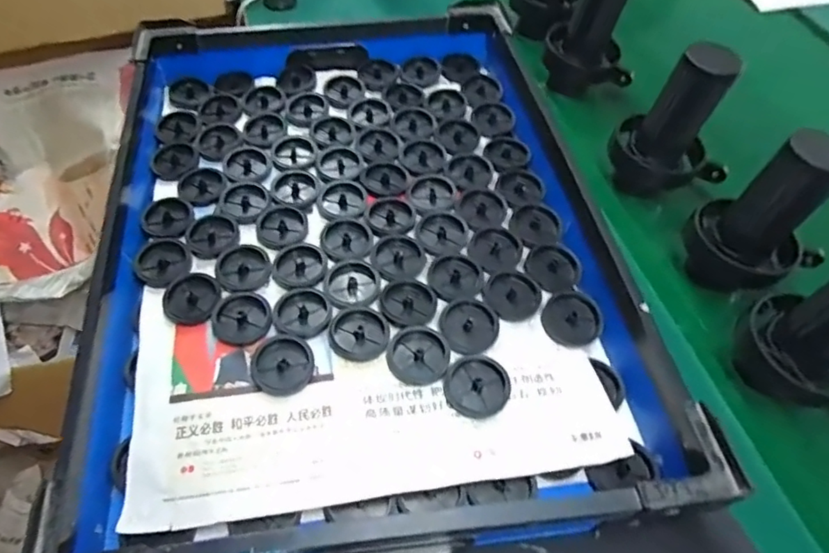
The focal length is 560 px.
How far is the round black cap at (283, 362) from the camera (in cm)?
47.5
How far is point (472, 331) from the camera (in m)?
0.491
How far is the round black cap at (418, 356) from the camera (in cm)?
47.8
